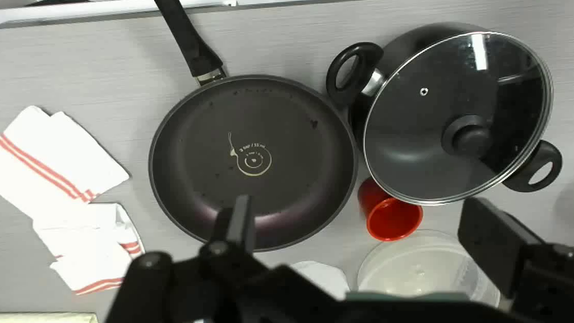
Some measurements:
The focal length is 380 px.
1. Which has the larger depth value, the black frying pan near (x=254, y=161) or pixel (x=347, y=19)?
black frying pan near (x=254, y=161)
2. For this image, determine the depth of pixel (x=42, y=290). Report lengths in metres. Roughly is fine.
0.74
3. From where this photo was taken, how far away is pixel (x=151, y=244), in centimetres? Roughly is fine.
70
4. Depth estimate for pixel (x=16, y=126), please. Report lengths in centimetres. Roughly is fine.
56
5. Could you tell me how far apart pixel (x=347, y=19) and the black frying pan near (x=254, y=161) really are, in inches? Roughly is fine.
10
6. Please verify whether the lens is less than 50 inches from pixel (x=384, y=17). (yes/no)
yes
